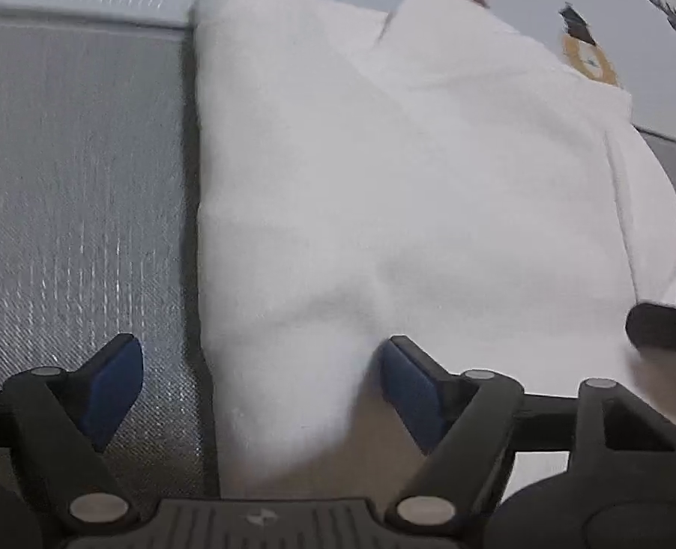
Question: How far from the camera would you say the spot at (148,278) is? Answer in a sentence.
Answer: The spot at (148,278) appears at a camera distance of 0.171 m.

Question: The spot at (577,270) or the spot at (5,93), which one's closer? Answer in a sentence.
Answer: In the depth comparison of the spot at (5,93) and the spot at (577,270), the closer one is the spot at (5,93).

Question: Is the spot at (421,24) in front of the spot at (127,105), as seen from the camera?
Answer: no

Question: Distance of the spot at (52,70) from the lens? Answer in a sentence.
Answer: Looking through the camera, the spot at (52,70) is about 0.169 m away.

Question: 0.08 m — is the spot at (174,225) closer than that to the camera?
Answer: no

